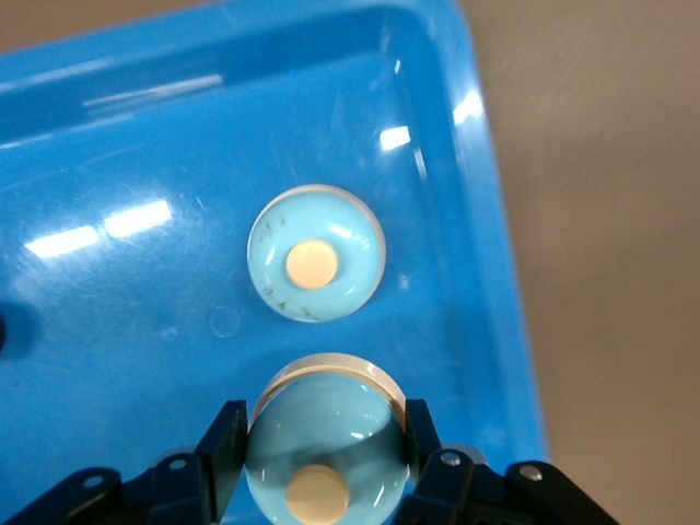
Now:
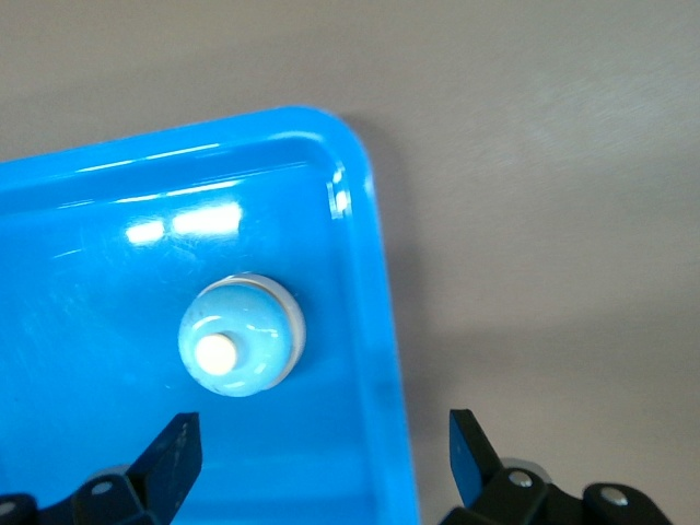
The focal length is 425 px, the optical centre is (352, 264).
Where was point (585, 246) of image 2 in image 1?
[665, 129]
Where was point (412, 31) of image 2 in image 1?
out of view
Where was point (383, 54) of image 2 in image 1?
out of view
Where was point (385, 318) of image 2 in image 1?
[495, 207]
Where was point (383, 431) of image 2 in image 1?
[497, 335]
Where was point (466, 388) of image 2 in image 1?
[555, 291]
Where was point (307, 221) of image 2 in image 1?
[379, 121]
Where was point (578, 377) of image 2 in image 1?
[662, 265]
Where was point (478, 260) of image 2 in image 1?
[562, 152]
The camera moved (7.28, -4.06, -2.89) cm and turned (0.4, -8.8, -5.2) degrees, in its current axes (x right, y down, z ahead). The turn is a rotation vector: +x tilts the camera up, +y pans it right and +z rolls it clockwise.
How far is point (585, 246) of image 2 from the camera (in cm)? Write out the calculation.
Same point in image 1: (665, 129)
Lens distortion: small
Corrected for the turn = (665, 129) rotated by (-0.4, 8.8, 5.2) degrees = (792, 149)
Disparity in x = 792 - 585 = 207 px
Pixels from centre = 792 - 352 = 440 px
Depth = (focal length * move right - pixels from centre * move ahead) / disparity = (425 * 7.28 - 440 * (-2.89)) / 207 = (3094 - (-1271.6)) / 207 = 4365.6 / 207 = 21.1 cm
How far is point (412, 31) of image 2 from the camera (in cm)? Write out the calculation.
Same point in image 1: out of view, so can't triangulate
Estimated depth ~ 20.7 cm
